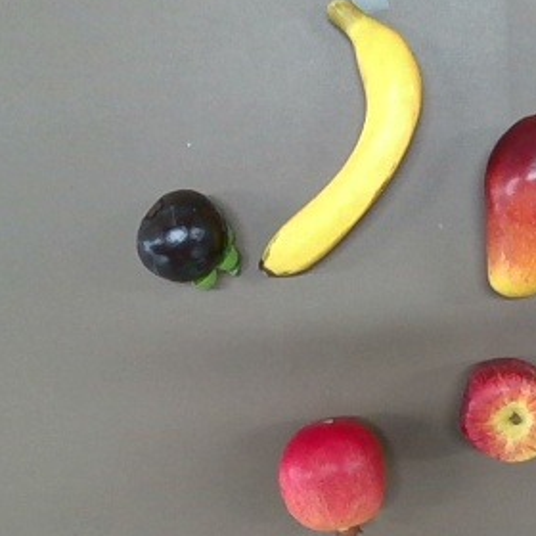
Ignore everything else; how wide is the pomegranate? Roughly is fine.
about 72 mm

Measure how far the apple located at (x=510, y=402) and the banana located at (x=391, y=77) are from each other. Roughly is fine.
about 226 mm

